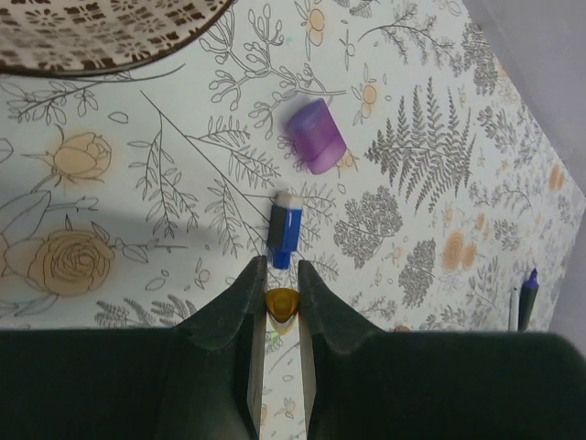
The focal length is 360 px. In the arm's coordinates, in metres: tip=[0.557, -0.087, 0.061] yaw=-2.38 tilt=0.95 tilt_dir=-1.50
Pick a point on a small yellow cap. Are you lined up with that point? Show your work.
Small yellow cap: pixel (281, 305)
Spot straight below the gripper: (230, 247)
Error right in the image ≈ -0.020 m (as if seen from straight overhead; perspective puts the point's pixel right of the landing spot)
Error up in the image ≈ -0.003 m
Image right, in the arm's axes = (cos(yaw), sin(yaw)) = (cos(-2.38), sin(-2.38)) = (-0.724, -0.690)
Image up, in the arm's axes = (-sin(yaw), cos(yaw)) = (0.690, -0.724)
Move = error right * image right + error up * image up = -0.020 * (-0.724, -0.690) + (-0.003) * (0.690, -0.724) = (0.012, 0.016) m
Goal = tip + move = (0.557, -0.087) + (0.012, 0.016) = (0.569, -0.071) m
Length of the move = sqrt(0.012^2 + 0.016^2) = 0.02000 m
Lined up (within 0.02 m)? 0.02000 >= 0.02, so no
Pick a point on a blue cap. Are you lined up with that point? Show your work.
Blue cap: pixel (286, 229)
Spot straight below the gripper: (230, 247)
Error right in the image ≈ 0.027 m
Error up in the image ≈ 0.008 m
Image right, in the arm's axes = (cos(yaw), sin(yaw)) = (cos(-2.38), sin(-2.38)) = (-0.724, -0.690)
Image up, in the arm's axes = (-sin(yaw), cos(yaw)) = (0.690, -0.724)
Move = error right * image right + error up * image up = 0.027 * (-0.724, -0.690) + 0.008 * (0.690, -0.724) = (-0.014, -0.024) m
Goal = tip + move = (0.557, -0.087) + (-0.014, -0.024) = (0.543, -0.111) m
Length of the move = sqrt((-0.014)^2 + (-0.024)^2) = 0.028 m
Lined up (within 0.02 m)? 0.028 >= 0.02, so no
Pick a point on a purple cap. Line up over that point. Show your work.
Purple cap: pixel (317, 136)
Spot straight below the gripper: (230, 247)
Error right in the image ≈ 0.043 m
Error up in the image ≈ 0.055 m
Image right, in the arm's axes = (cos(yaw), sin(yaw)) = (cos(-2.38), sin(-2.38)) = (-0.724, -0.690)
Image up, in the arm's axes = (-sin(yaw), cos(yaw)) = (0.690, -0.724)
Move = error right * image right + error up * image up = 0.043 * (-0.724, -0.690) + 0.055 * (0.690, -0.724) = (0.007, -0.069) m
Goal = tip + move = (0.557, -0.087) + (0.007, -0.069) = (0.564, -0.156) m
Length of the move = sqrt(0.007^2 + (-0.069)^2) = 0.069 m
Lined up to begin with (within 0.02 m)? 0.069 >= 0.02, so no
